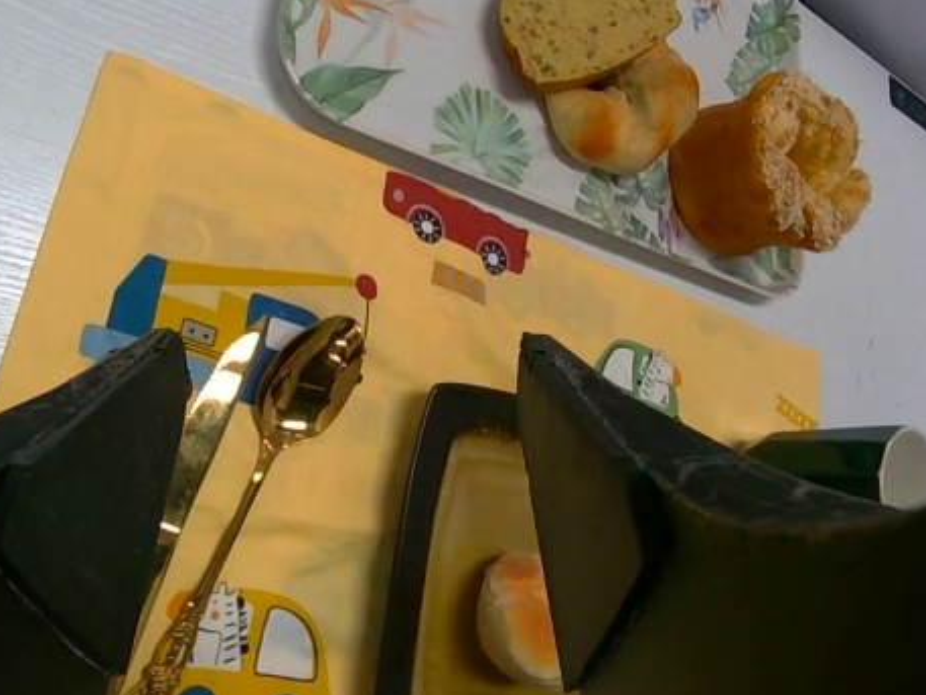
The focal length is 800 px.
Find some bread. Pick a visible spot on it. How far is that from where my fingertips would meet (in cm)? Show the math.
Where the fingertips would meet: pixel (349, 350), depth ≈ 14.9 cm
Bread: pixel (764, 177), depth ≈ 49.2 cm
Ahead = object depth - fingertip depth = 49.2 - 14.9 = 34.3 cm
Right of the fingertips ≈ 24.6 cm
Down from the fingertips ≈ -6.9 cm
Distance = sqrt(ahead^2 + right^2 + down^2) = sqrt(34.3^2 + 24.6^2 + (-6.9)^2) = 42.8 cm
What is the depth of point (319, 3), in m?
0.43
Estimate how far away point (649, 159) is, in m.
0.50
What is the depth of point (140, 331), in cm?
34.9
